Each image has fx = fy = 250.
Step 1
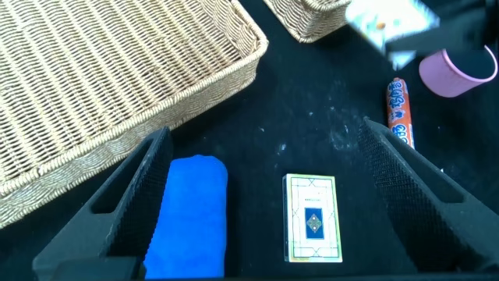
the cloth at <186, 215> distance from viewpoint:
231 millimetres
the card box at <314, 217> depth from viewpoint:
282 millimetres
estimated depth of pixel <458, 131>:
385 millimetres
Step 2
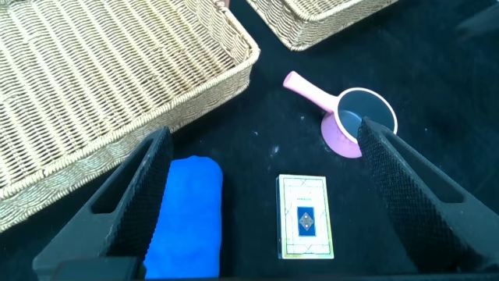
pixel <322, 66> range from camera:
412 millimetres
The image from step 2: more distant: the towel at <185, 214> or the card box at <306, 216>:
The card box
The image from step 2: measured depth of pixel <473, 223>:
68 millimetres
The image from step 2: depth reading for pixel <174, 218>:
241 millimetres
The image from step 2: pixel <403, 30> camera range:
481 millimetres
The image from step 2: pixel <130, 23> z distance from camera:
378 millimetres
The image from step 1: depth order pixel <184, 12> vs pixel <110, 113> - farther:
Pixel <184, 12>
